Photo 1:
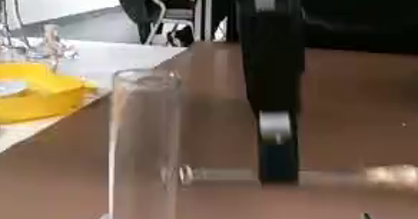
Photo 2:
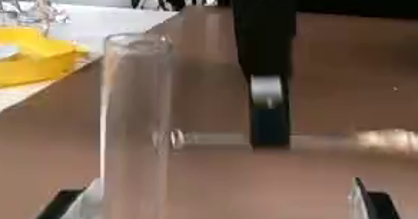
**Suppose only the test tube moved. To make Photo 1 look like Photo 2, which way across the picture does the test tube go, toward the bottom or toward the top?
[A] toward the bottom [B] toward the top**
[B] toward the top

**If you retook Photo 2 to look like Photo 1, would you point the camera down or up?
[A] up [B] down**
[A] up

